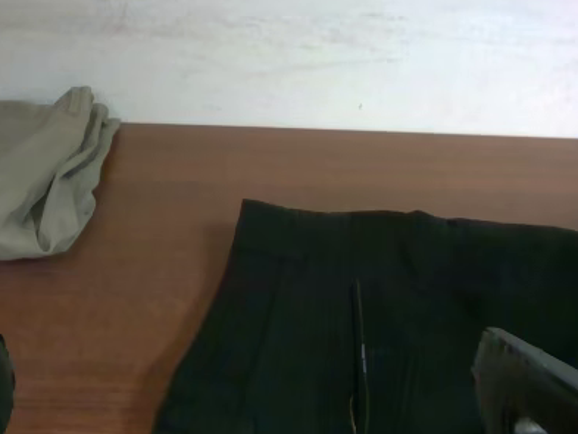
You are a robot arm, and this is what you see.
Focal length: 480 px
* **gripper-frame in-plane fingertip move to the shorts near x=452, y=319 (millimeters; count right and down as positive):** (146, 161)
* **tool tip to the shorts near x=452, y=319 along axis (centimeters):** 19.3
